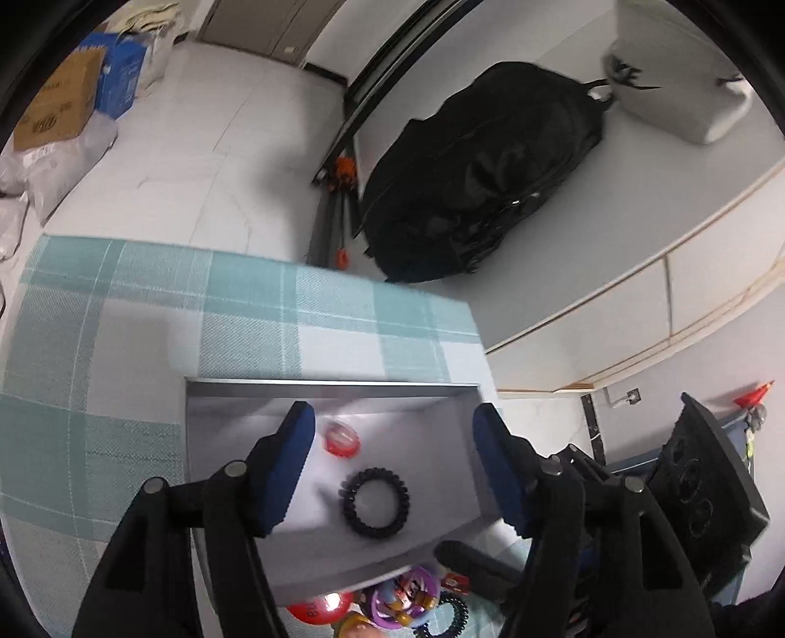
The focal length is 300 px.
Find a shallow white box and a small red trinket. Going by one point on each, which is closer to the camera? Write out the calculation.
Shallow white box: at (221, 417), depth ≈ 15.1 cm
Small red trinket: at (342, 438), depth ≈ 18.6 cm
Depths: 15.1 < 18.6
Closer to the camera: shallow white box
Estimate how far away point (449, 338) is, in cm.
31.0
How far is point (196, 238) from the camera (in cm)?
61.2
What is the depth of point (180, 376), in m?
0.146
